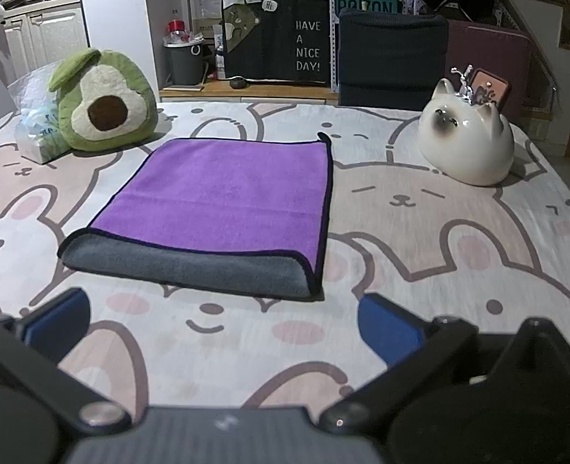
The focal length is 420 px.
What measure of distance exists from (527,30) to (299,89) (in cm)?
136.4

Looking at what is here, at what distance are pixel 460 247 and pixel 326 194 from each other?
0.187 meters

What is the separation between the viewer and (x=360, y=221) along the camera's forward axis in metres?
0.503

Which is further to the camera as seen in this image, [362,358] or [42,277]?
[42,277]

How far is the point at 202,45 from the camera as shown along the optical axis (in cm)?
224.7

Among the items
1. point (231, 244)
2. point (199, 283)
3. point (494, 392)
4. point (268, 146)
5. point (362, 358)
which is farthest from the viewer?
point (268, 146)

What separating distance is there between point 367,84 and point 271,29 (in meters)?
1.022

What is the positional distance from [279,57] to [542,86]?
1558 millimetres

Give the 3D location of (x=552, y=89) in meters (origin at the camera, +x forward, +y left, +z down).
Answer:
(1.946, -1.590, -0.765)

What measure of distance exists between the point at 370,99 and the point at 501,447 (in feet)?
4.656

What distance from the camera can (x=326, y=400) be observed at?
318 mm

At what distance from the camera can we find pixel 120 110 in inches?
24.60

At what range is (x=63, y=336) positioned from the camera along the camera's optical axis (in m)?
0.104

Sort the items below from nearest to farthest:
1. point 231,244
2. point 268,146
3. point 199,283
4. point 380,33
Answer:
point 199,283 → point 231,244 → point 268,146 → point 380,33

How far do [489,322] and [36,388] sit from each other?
0.407 meters

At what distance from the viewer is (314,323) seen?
382 mm

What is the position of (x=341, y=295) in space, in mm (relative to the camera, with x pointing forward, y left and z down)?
(410, -57, 63)

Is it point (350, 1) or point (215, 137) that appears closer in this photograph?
point (215, 137)

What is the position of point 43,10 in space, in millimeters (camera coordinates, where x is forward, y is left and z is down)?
(1973, 1452, -1356)

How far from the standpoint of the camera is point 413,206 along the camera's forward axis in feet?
1.731

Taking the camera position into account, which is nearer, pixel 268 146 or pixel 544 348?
pixel 544 348

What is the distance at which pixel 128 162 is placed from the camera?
24.40 inches

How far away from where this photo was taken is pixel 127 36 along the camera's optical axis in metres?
2.065
